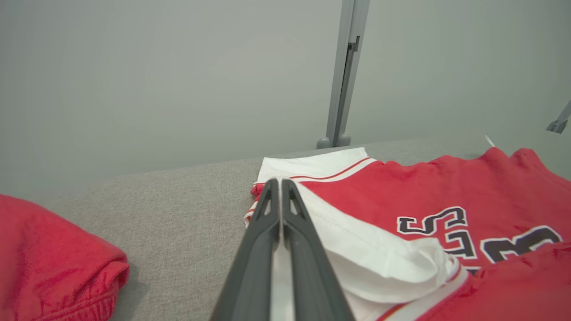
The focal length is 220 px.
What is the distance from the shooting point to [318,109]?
0.575 metres

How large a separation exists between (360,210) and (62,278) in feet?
0.731

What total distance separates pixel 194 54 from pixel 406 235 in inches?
18.44

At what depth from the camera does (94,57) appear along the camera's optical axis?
400mm

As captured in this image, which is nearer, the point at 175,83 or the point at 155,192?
the point at 155,192

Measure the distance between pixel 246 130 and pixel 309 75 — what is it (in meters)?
0.204

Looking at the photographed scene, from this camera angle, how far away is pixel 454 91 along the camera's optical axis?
2.104ft

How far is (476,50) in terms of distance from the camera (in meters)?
0.583

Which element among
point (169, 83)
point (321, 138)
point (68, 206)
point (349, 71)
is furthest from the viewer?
point (321, 138)

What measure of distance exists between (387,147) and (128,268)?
353mm

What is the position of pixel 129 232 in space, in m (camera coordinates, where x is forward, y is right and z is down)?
(0.205, -0.146, 0.073)

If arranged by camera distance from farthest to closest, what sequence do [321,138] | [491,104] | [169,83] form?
[491,104]
[321,138]
[169,83]

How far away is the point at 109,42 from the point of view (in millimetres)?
394

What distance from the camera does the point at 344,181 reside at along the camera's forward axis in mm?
251

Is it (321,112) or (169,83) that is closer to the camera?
(169,83)

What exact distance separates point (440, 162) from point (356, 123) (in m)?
0.377

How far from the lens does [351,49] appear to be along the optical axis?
1.668ft

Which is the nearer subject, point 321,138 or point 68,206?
point 68,206

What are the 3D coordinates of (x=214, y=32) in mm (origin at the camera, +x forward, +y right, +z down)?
(427, -135, -240)

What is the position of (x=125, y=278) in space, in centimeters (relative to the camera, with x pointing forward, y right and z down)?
(14.4, -10.7, 8.4)

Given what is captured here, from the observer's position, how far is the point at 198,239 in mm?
197

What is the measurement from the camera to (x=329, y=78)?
1.756 feet

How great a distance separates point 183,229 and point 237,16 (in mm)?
403
